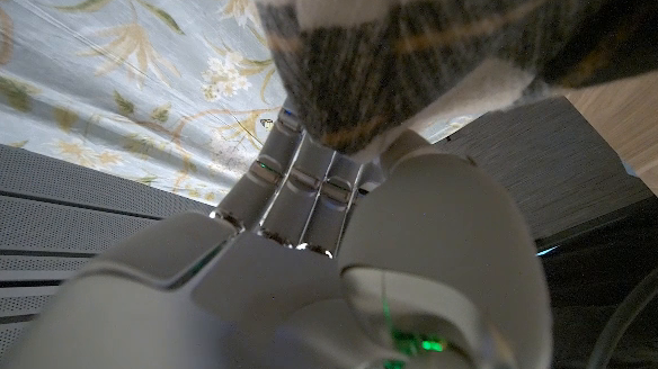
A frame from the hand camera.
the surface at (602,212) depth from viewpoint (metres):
1.26
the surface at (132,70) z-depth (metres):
0.38
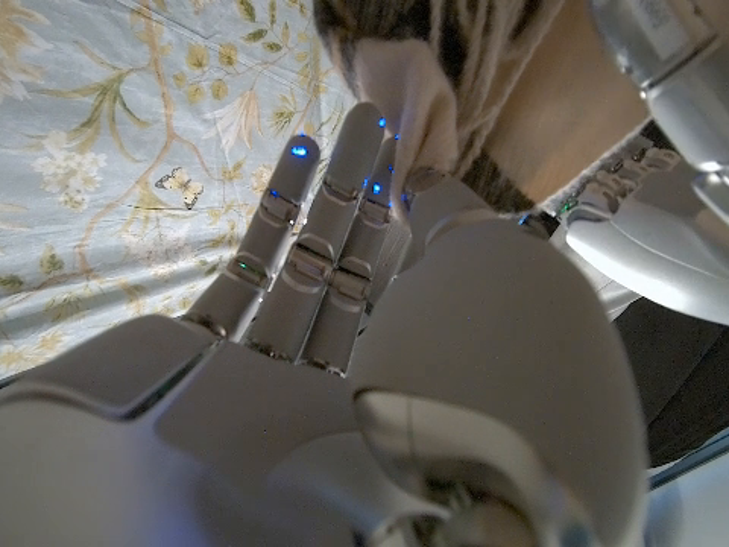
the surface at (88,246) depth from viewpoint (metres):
0.48
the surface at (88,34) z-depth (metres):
0.35
